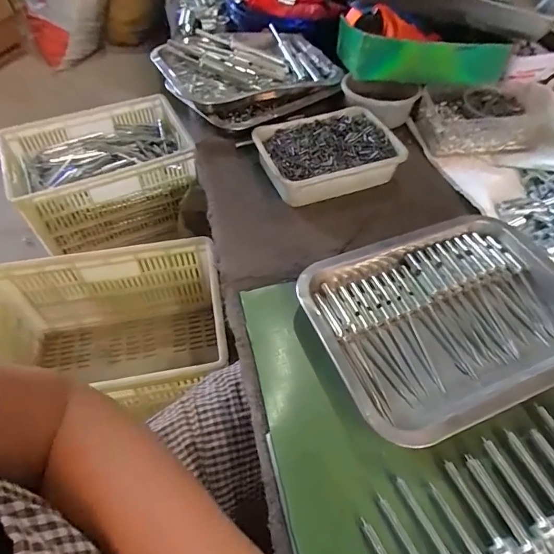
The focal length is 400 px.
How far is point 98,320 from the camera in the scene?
0.996 m

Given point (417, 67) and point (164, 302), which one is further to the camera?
point (164, 302)

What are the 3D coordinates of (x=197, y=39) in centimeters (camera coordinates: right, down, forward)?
(-12.2, -36.5, 61.6)

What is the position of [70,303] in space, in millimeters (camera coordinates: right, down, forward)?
(-477, 61, 926)

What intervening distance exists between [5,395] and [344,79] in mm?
572

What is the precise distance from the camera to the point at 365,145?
1.727ft

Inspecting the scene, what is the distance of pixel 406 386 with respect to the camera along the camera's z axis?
0.360 m

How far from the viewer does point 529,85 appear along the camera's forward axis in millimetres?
602

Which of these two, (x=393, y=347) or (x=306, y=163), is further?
(x=306, y=163)

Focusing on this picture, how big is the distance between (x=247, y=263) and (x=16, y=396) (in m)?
0.253

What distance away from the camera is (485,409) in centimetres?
31.4

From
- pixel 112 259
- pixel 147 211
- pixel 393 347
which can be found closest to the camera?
pixel 393 347

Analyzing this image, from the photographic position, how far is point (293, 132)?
0.532 meters

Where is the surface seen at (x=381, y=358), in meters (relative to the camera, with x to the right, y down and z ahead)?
(0.096, 0.076, 0.371)

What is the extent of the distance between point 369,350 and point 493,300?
5.90 inches

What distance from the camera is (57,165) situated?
3.505 ft

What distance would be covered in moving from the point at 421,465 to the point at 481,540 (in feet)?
0.200

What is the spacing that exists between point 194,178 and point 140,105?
274 mm

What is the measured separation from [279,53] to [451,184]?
1.201 feet

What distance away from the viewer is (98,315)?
0.982 m

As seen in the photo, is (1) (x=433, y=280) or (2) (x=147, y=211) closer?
(1) (x=433, y=280)

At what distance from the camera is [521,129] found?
1.827 feet

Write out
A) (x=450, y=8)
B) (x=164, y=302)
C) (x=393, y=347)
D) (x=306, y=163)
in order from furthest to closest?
1. (x=164, y=302)
2. (x=450, y=8)
3. (x=306, y=163)
4. (x=393, y=347)
